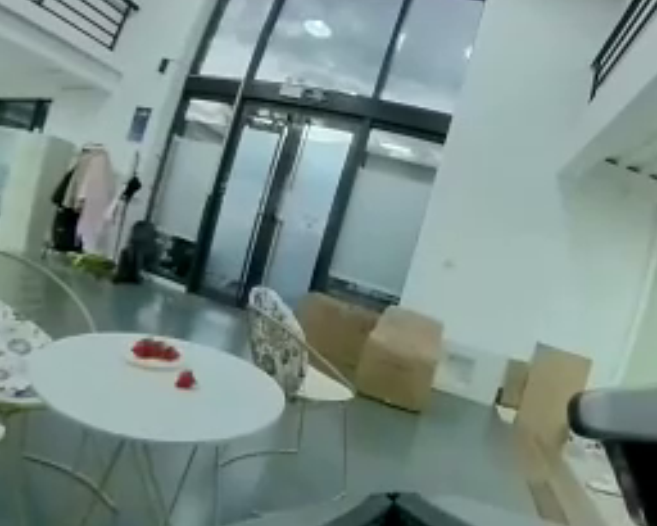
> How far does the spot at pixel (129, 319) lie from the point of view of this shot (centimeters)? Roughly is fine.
331
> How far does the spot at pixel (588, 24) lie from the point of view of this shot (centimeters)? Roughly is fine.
338
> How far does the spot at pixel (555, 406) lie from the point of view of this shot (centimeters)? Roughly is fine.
316
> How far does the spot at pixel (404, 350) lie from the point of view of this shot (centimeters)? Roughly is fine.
280
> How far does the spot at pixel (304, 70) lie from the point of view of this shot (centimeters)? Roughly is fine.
459
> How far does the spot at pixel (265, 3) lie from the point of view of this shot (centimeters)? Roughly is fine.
483
